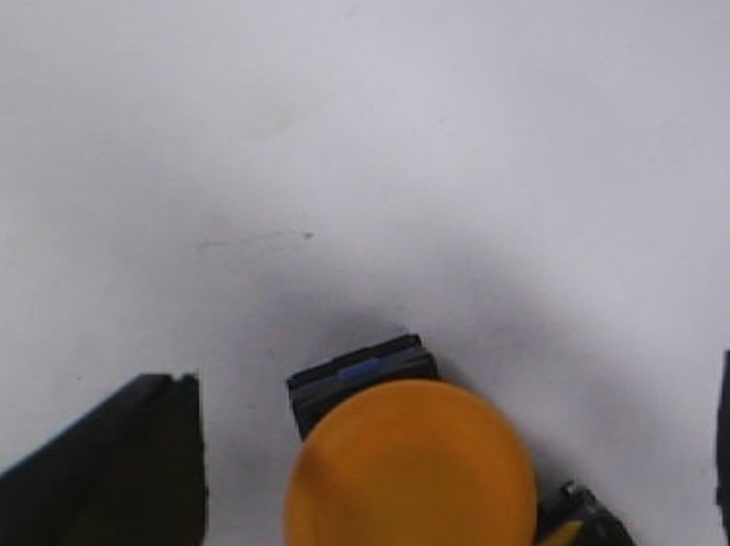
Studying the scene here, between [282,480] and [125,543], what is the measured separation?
0.12 metres

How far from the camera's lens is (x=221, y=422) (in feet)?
0.72

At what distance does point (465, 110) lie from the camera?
22.4cm

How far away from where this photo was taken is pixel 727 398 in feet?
0.38

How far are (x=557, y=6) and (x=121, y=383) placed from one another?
13.3 cm

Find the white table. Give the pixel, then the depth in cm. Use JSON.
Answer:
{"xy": [479, 80], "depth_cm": 22.4}

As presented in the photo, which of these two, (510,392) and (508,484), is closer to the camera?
(508,484)

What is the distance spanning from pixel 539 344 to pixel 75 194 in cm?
11.0

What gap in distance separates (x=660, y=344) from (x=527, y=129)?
6.1cm

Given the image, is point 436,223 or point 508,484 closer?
point 508,484

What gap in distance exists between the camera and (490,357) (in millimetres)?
224

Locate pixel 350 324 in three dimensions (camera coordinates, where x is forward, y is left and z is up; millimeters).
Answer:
(222, 3, -12)

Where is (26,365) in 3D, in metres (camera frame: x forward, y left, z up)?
(0.217, 0.072, -0.020)

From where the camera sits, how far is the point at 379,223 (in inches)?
8.76

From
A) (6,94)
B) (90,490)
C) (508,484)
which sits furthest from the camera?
(6,94)

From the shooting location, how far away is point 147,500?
0.336 feet

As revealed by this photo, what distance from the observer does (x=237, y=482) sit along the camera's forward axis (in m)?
0.22

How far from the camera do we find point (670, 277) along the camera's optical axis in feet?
0.74
